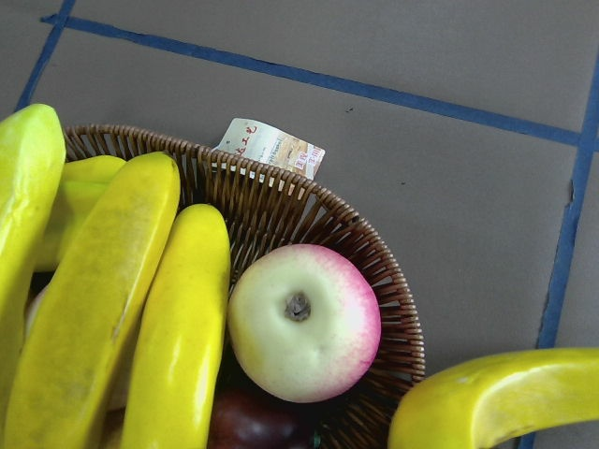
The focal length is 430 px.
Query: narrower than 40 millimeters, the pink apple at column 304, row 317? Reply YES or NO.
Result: NO
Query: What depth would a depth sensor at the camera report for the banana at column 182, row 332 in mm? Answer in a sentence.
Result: I'd estimate 191 millimeters.
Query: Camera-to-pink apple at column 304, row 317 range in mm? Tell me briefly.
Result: Approximately 205 millimeters.
